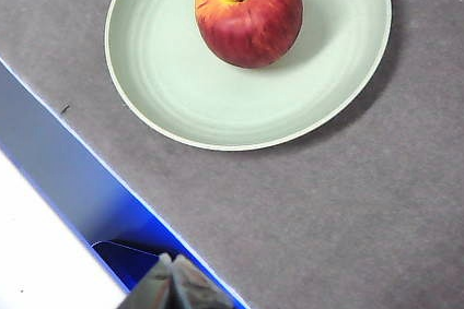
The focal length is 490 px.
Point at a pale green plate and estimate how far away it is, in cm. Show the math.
Pixel: (204, 102)
Edge pixels: (105, 33), (387, 33)
Size in the image = 387 − 105 = 282 px
Real size ≈ 19.9 cm
Distance = focal length × real size / size in the image = 490 × 19.9 / 282 = 34.6 cm
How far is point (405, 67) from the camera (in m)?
0.338
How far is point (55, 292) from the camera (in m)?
0.362
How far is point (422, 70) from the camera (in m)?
0.334
